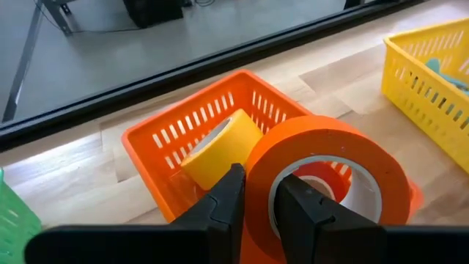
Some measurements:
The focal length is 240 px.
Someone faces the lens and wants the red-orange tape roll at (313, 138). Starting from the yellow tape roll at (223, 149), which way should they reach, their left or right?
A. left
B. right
A

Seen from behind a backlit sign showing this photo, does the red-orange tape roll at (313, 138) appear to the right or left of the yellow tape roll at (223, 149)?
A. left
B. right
A

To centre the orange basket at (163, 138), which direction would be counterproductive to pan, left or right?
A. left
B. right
B

